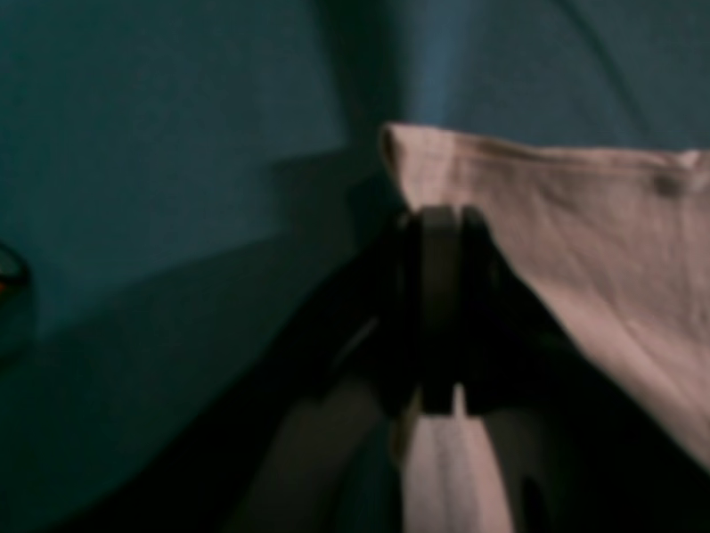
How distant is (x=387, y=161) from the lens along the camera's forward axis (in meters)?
0.108

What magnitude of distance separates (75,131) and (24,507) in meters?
0.087

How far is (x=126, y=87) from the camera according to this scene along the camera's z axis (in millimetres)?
113

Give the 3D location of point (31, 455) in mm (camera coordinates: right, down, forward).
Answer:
(-73, 44, 122)

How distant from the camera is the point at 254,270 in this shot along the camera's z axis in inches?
4.43

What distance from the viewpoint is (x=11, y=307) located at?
120 millimetres

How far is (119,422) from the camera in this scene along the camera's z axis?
0.391 feet

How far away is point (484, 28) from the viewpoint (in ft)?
0.341

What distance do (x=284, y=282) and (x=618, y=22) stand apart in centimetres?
9.4

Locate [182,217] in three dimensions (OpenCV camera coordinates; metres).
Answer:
(-0.037, -0.010, 0.113)

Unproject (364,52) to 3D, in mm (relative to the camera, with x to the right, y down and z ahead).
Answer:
(3, -46, 107)

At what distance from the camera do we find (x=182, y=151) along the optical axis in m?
0.112

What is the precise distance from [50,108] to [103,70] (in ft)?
0.045

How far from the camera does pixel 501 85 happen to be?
0.342 feet

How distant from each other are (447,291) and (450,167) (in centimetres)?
3.0

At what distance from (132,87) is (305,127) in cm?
3.7

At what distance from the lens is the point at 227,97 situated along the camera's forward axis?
0.110m

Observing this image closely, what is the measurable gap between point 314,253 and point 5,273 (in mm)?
66
